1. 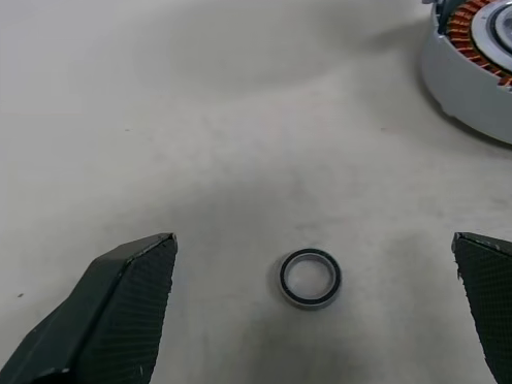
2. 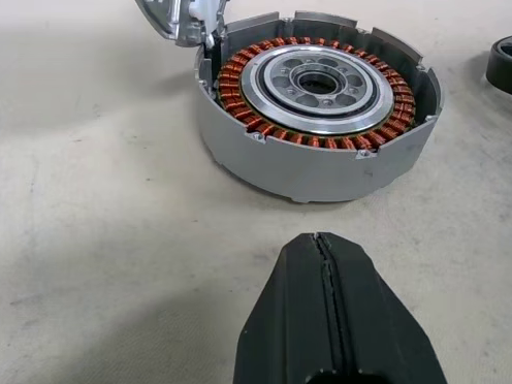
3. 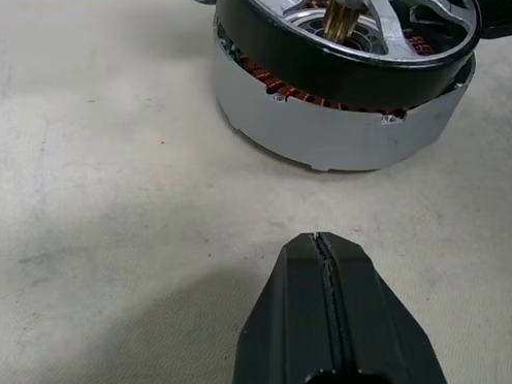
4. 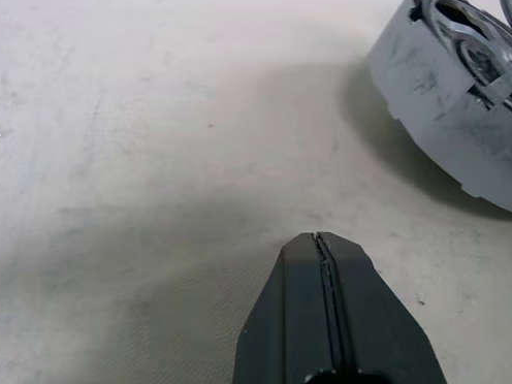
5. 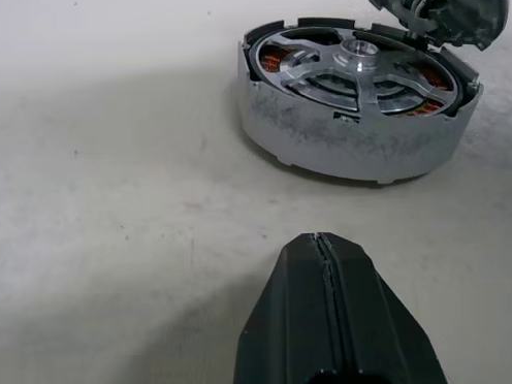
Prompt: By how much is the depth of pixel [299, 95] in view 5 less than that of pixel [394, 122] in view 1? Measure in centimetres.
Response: 2.6 cm

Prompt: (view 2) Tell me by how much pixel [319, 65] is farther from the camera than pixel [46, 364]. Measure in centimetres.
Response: approx. 6.3 cm

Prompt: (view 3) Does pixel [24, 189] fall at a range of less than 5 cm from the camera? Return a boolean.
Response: false

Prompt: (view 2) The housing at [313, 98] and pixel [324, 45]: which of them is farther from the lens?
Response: pixel [324, 45]

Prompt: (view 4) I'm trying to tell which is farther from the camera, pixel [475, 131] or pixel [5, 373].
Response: pixel [475, 131]

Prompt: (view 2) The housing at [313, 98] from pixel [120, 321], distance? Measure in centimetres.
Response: approx. 9.9 cm

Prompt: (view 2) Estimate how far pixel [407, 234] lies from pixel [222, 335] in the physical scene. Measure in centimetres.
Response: approx. 7.1 cm

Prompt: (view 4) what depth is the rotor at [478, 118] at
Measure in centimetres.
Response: approx. 10.8 cm

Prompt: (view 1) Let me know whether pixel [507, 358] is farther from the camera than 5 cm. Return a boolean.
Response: true

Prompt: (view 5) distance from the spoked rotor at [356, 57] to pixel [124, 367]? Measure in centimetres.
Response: approx. 12.9 cm

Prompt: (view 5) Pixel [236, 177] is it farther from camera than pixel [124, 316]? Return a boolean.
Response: true

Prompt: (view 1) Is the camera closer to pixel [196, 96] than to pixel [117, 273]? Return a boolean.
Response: false

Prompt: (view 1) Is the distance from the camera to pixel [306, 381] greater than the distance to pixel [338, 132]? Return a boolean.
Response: false

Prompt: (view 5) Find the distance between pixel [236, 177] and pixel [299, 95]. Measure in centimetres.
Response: approx. 3.4 cm

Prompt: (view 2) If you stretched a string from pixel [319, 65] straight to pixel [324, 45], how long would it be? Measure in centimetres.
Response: approx. 1.9 cm

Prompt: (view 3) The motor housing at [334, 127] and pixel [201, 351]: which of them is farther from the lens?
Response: the motor housing at [334, 127]

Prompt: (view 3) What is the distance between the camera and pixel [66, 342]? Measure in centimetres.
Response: approx. 9.8 cm

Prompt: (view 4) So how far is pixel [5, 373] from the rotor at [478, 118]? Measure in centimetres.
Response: approx. 12.6 cm

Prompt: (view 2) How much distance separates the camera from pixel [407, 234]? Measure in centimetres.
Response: approx. 13.6 cm

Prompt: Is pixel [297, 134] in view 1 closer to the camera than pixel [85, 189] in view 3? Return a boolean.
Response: false

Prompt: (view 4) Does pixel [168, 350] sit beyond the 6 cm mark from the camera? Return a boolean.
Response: true

